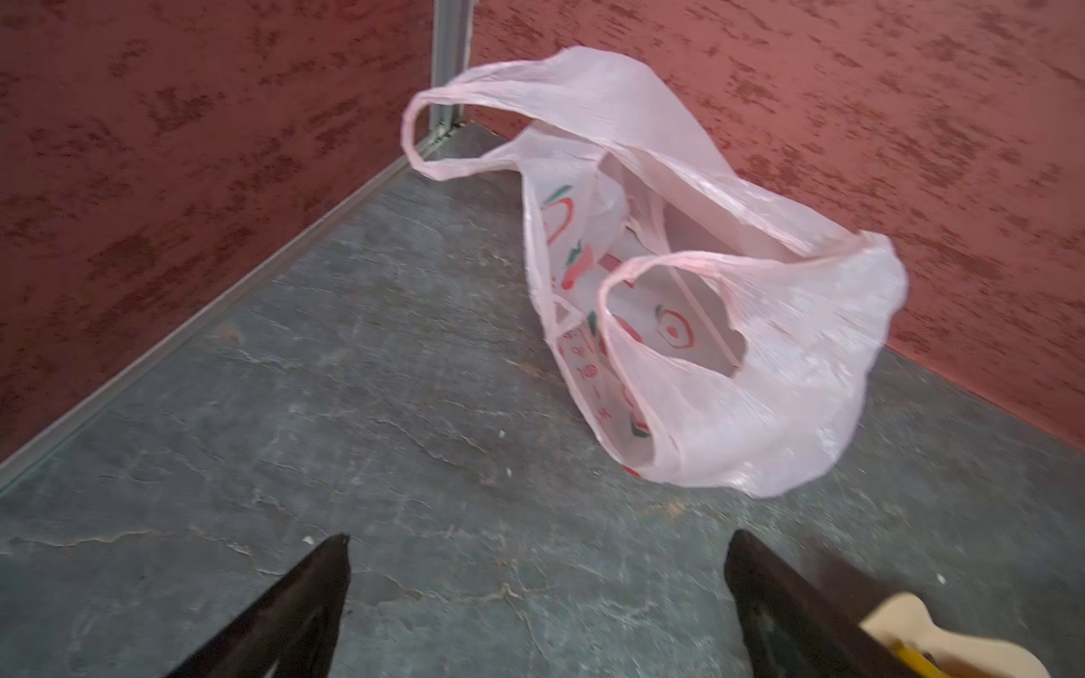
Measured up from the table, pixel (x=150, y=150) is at 0.09 meters.
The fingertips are 0.19 meters off the table.
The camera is 0.30 meters above the table.
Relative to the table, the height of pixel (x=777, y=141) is 0.14 meters.
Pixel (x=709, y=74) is 0.16 meters above the table.
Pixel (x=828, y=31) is 0.23 meters above the table.
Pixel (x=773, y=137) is 0.14 meters above the table.
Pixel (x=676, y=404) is 0.12 meters above the table.
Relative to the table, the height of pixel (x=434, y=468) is 0.00 meters.
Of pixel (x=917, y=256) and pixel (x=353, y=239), pixel (x=353, y=239) is lower.
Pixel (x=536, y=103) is 0.16 meters above the table.
